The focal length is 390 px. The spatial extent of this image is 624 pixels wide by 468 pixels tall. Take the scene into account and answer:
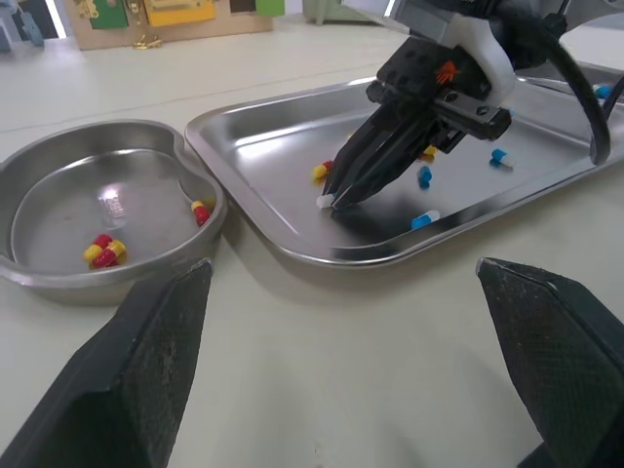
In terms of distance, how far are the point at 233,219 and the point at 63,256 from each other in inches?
3.67

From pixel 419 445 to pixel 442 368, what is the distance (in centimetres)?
3.2

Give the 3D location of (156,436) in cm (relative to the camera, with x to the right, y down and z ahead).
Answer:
(-2.7, 3.5, 6.6)

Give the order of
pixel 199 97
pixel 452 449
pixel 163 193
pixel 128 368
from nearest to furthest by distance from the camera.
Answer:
pixel 128 368, pixel 452 449, pixel 163 193, pixel 199 97

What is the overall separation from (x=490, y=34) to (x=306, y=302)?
0.150m

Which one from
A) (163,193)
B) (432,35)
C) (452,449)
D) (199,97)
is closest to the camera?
(452,449)

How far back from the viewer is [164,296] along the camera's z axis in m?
0.073

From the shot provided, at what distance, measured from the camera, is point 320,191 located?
25.0 centimetres

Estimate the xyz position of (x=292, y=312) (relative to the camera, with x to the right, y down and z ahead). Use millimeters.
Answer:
(-9, 34, 166)

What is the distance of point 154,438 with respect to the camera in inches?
2.57

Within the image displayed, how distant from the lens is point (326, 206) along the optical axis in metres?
0.234

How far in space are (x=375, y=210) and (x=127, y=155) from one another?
191 millimetres

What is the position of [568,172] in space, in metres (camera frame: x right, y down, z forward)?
(0.150, -0.037, 0.223)

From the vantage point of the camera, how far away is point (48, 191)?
25.0 centimetres

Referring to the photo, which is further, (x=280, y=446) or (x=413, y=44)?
(x=413, y=44)

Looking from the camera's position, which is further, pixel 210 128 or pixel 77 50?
pixel 77 50

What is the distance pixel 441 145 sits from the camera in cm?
21.2

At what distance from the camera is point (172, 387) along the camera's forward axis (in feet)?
0.240

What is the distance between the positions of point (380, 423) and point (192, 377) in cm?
7.5

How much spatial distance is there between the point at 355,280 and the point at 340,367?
46 mm

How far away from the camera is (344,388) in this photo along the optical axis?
14.0 cm

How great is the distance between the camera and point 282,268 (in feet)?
0.616
